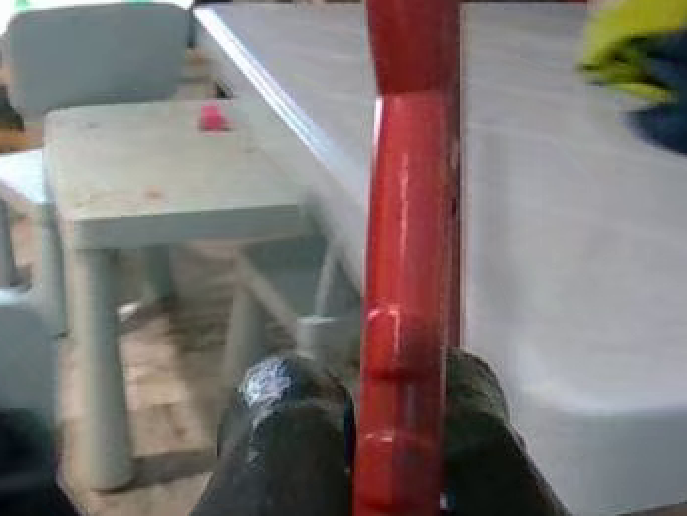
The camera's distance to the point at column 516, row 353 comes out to 26.6 cm.
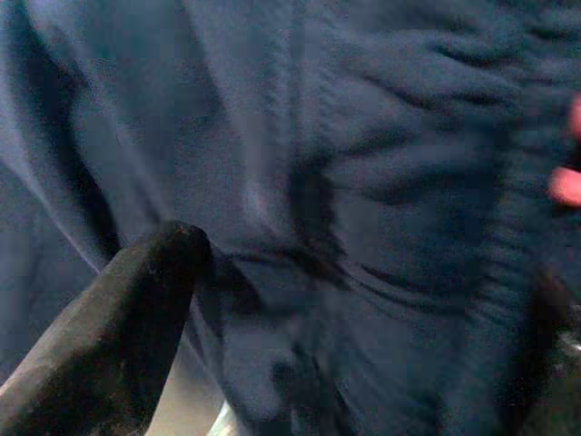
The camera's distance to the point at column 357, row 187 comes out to 6.4 cm.
